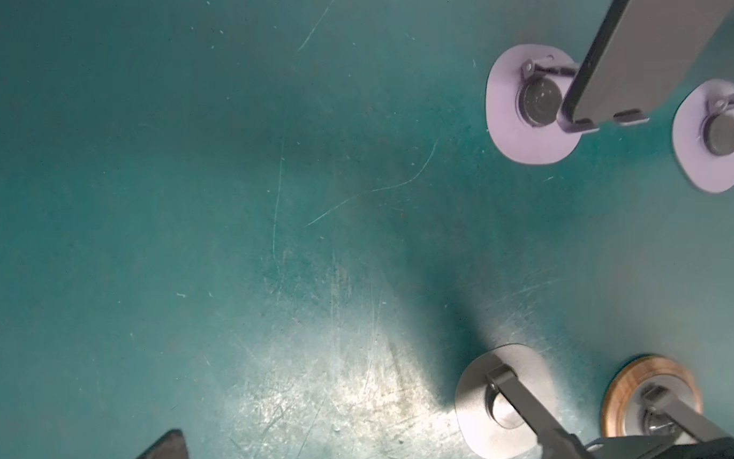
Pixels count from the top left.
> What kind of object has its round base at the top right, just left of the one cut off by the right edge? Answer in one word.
Stand
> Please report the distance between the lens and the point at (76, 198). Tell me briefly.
Depth: 8.6 in.
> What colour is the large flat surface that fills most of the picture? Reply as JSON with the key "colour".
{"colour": "teal"}
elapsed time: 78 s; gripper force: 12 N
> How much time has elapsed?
78 s
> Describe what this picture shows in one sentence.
A scratched teal surface is seen from above with a few round-based stands along its right side, two with light purple bases, one with a silver base and one with a wood-rimmed base.
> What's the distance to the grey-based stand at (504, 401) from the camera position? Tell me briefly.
It's roughly 10.3 in from the lens.
